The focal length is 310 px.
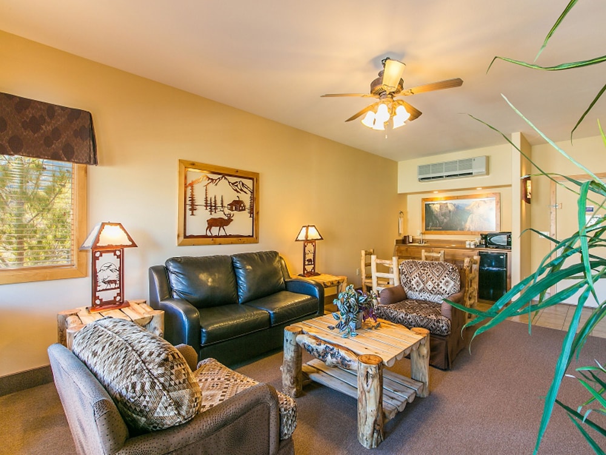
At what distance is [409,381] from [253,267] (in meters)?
2.01

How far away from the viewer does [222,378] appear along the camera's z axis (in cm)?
188

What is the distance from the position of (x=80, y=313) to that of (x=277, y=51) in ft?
8.77

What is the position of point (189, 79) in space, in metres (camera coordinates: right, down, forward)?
(-1.15, -1.50, 3.17)

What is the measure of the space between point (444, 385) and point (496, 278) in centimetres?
342

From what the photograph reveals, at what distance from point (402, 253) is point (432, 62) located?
169 inches

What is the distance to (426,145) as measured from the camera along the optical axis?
5410 millimetres

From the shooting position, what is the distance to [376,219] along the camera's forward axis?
613 centimetres

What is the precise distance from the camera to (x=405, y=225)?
6.96m

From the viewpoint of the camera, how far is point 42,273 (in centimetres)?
259

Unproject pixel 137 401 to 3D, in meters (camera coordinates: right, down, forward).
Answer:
(-0.60, 0.64, 1.14)

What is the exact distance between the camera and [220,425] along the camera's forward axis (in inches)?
50.2

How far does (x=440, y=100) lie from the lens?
3545 millimetres

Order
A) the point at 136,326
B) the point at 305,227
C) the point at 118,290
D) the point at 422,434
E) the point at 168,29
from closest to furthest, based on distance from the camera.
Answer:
1. the point at 136,326
2. the point at 422,434
3. the point at 168,29
4. the point at 118,290
5. the point at 305,227

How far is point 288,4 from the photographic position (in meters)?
2.11

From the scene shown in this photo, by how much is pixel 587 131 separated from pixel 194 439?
6.13m

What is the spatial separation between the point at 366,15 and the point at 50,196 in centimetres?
290

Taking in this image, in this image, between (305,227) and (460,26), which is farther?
(305,227)

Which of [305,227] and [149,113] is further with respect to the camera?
[305,227]

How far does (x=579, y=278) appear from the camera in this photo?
73 centimetres

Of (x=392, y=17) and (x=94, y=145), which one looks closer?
(x=392, y=17)

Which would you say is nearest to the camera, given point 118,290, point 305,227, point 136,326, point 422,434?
point 136,326

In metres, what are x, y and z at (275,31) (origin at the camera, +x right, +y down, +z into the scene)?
(-0.21, -1.50, 2.40)
